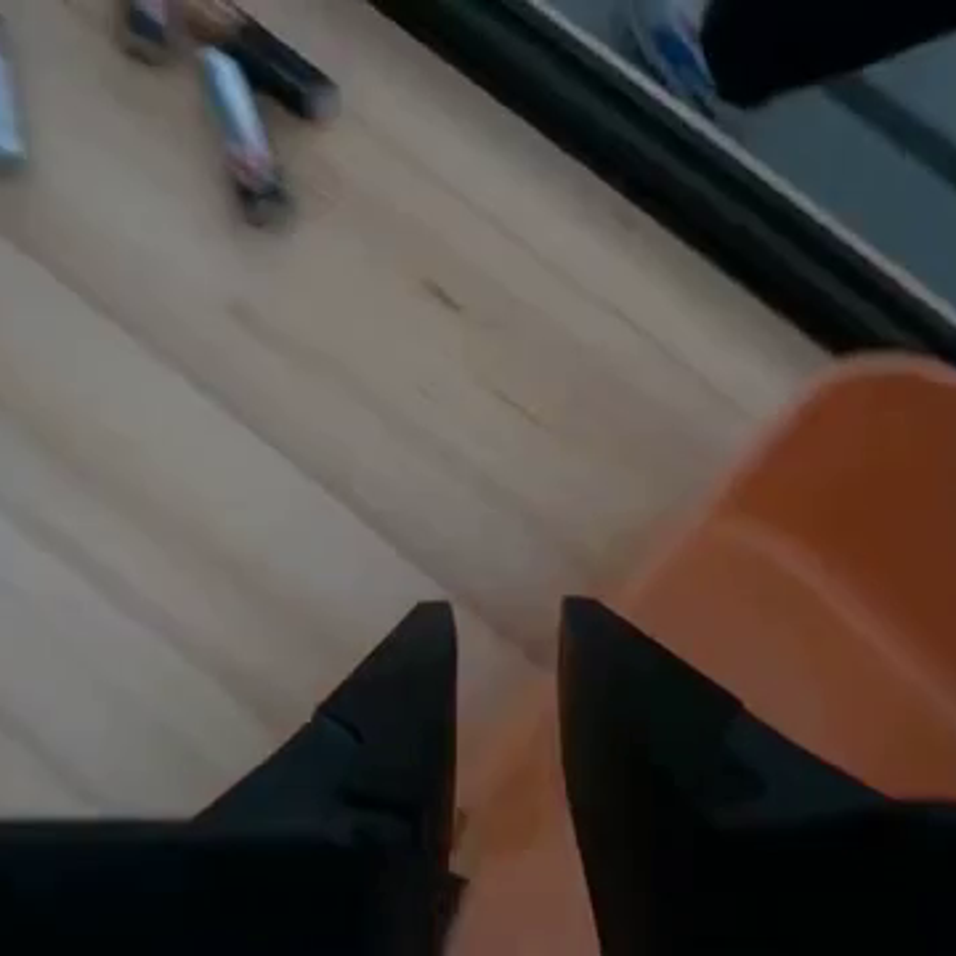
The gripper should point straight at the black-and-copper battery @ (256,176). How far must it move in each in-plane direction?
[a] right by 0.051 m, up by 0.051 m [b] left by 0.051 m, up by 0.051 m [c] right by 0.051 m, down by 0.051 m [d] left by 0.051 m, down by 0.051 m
b

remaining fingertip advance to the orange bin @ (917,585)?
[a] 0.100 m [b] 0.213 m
a

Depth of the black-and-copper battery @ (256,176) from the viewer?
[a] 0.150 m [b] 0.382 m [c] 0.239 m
c

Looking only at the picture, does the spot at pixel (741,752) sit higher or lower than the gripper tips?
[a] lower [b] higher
a

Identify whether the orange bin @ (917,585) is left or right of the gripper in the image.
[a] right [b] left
a

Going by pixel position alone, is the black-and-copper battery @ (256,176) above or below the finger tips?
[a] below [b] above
b

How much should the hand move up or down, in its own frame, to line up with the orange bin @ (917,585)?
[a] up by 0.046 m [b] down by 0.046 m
b

